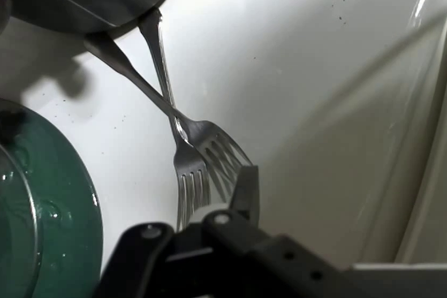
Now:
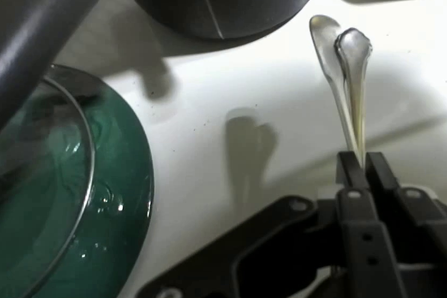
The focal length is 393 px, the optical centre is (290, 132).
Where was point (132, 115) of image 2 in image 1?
[52, 128]
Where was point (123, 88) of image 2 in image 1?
[36, 101]
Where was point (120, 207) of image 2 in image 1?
[69, 216]
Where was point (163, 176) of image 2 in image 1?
[100, 178]
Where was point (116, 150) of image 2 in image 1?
[48, 168]
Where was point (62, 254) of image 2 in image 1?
[35, 271]
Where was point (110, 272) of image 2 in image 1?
[83, 272]
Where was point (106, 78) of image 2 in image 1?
[16, 95]
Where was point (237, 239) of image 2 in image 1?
on the gripper
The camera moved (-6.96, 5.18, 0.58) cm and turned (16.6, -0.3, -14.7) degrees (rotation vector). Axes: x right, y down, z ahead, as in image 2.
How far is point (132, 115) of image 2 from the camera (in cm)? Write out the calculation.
In image 1: (52, 128)
Lens distortion: small
Without the rotation = (52, 128) rotated by (-16.6, 0.3, 14.7) degrees = (45, 181)
Disparity in x = 45 − 132 = -87 px
Pixels from centre = 45 − 290 = -245 px
Depth = (focal length × move right − pixels from centre × move ahead) / disparity = (393 × (-6.96) − (-245) × 0.58) / (-87) = (-2735.28 − (-142.1)) / (-87) = -2593.18 / (-87) = 29.8 cm
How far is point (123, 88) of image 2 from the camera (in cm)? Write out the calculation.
In image 1: (36, 101)
Lens distortion: small
Without the rotation = (36, 101) rotated by (-16.6, 0.3, 14.7) degrees = (42, 151)
Disparity in x = 42 − 123 = -81 px
Pixels from centre = 42 − 290 = -248 px
Depth = (focal length × move right − pixels from centre × move ahead) / disparity = (393 × (-6.96) − (-248) × 0.58) / (-81) = (-2735.28 − (-143.84)) / (-81) = -2591.44 / (-81) = 32.0 cm
